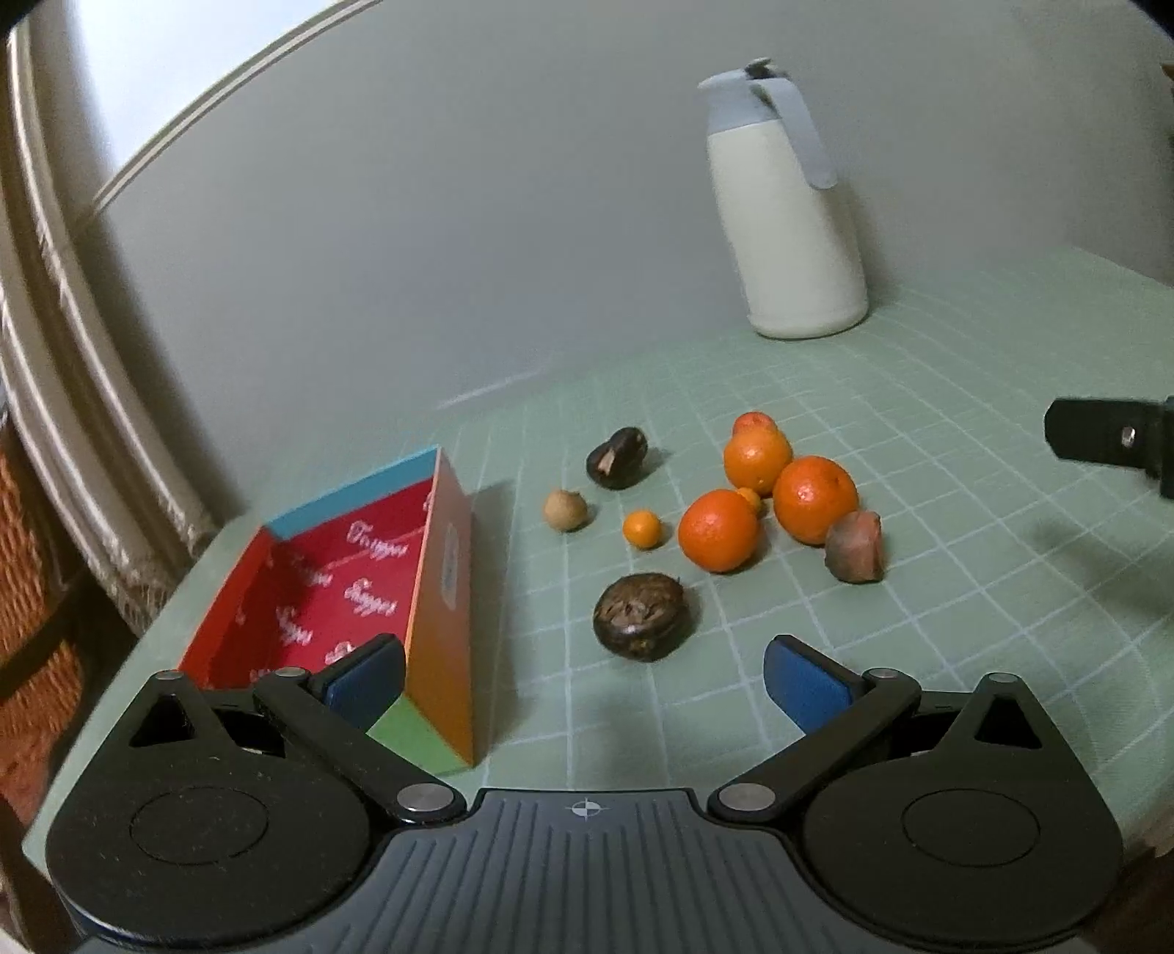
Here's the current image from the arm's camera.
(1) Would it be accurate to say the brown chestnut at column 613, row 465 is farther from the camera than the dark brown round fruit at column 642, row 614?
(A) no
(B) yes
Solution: (B)
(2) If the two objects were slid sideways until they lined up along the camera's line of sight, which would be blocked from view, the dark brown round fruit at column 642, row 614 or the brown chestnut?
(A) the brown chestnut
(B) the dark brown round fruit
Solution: (A)
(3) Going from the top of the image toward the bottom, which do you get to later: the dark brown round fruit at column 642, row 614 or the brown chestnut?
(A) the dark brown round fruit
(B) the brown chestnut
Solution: (A)
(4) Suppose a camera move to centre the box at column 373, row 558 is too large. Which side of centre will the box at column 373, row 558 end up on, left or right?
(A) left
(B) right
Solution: (B)
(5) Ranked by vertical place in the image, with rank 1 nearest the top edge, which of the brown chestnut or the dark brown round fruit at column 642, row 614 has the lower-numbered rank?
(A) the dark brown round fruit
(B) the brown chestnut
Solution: (B)
